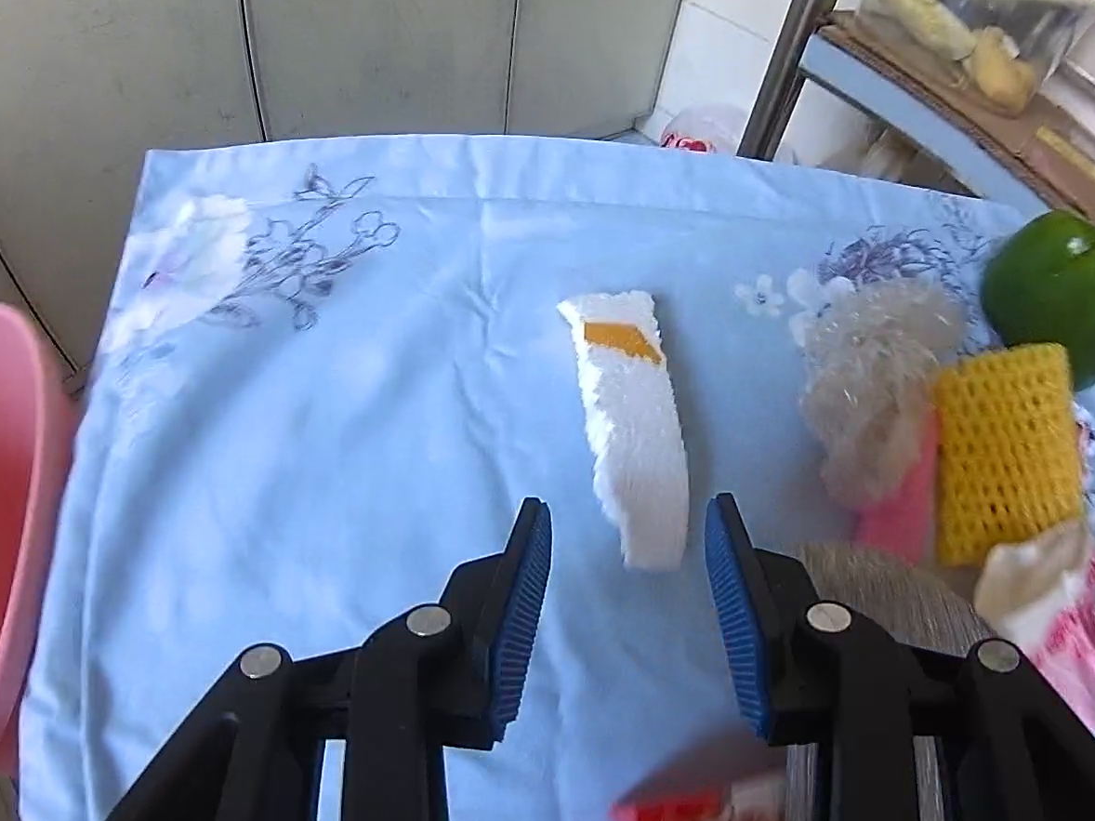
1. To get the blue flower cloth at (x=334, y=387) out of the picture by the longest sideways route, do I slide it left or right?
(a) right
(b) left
a
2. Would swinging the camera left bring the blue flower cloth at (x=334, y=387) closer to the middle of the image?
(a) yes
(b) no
a
